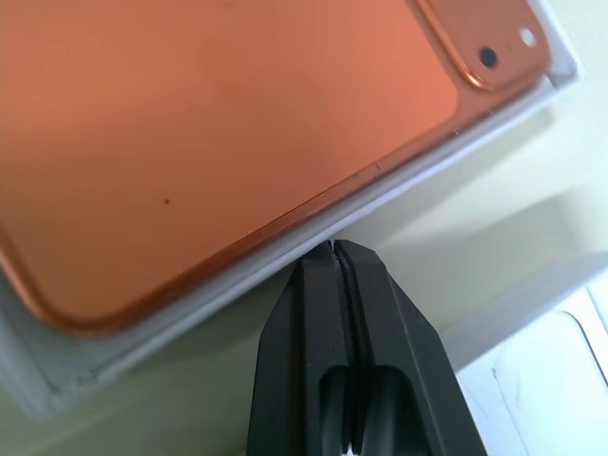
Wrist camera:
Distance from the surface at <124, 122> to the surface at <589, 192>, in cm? 14.1 cm
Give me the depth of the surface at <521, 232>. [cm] 11.3 cm
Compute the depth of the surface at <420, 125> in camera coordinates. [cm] 9.1 cm
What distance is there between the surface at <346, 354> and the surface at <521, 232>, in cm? 8.2 cm
